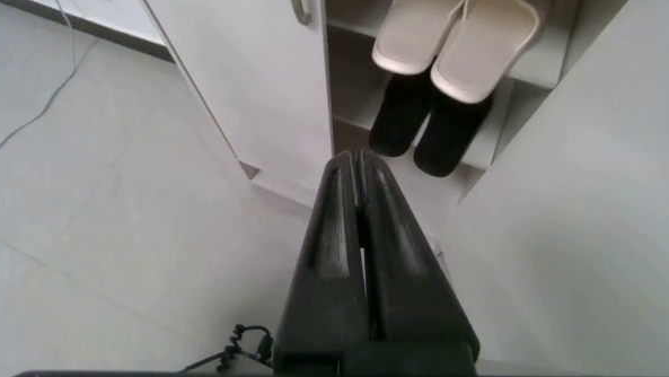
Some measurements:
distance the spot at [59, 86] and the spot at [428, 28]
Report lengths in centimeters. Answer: Around 136 cm.
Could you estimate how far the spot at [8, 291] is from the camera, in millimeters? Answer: Looks like 1035 mm.
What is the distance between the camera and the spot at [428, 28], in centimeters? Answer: 48 cm or so.
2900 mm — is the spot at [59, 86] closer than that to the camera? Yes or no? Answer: Yes.
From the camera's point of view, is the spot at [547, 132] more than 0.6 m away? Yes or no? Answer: No.
